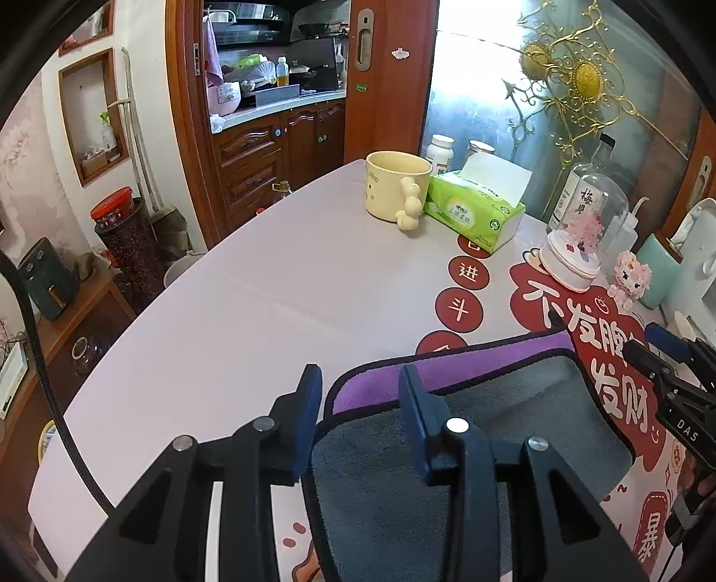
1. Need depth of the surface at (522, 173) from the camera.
312mm
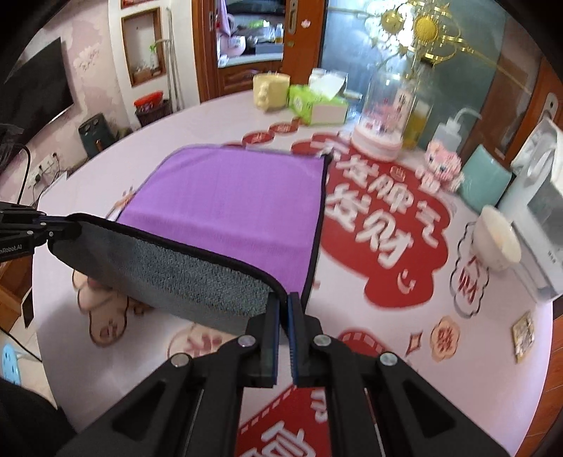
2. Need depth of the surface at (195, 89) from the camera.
1082mm
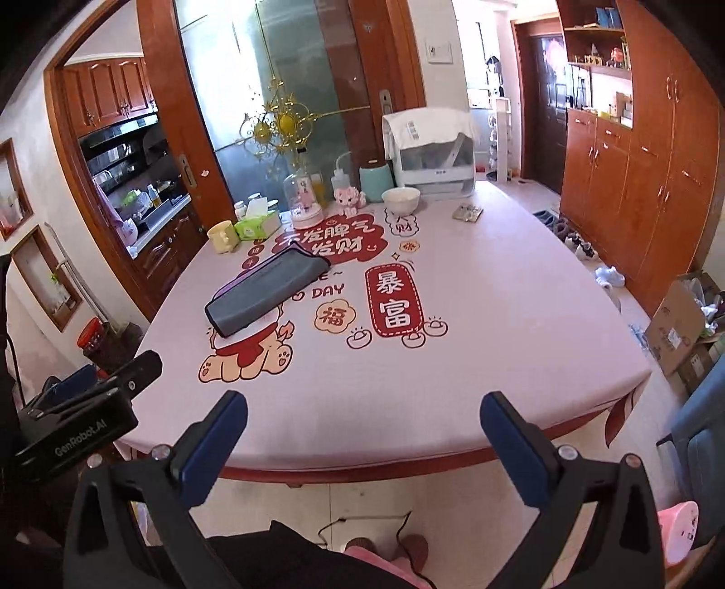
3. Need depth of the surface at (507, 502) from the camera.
752mm
